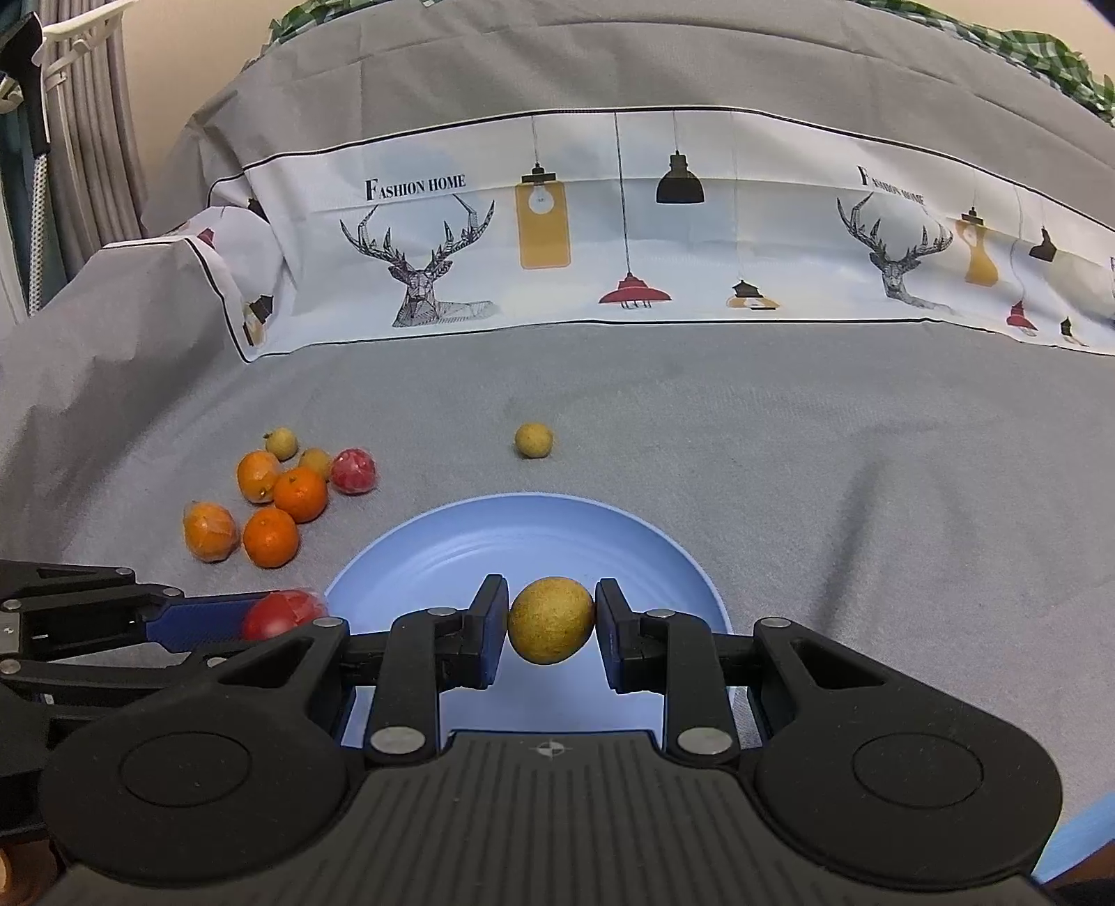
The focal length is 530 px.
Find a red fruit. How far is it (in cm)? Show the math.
Location: (354, 470)
Edge pixels: (353, 448), (353, 494)
Span in pixels = 494 - 448 = 46 px
Actual span ≈ 3.1 cm
Distance from the camera = focal length · actual span / span in pixels = 530 · 3.1 / 46 = 35.7 cm
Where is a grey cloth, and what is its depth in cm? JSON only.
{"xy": [900, 488], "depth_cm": 30.7}
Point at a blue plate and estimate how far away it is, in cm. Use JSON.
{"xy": [431, 561], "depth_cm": 28.5}
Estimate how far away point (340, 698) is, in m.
0.078
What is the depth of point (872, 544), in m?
0.273
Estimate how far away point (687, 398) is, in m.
0.408
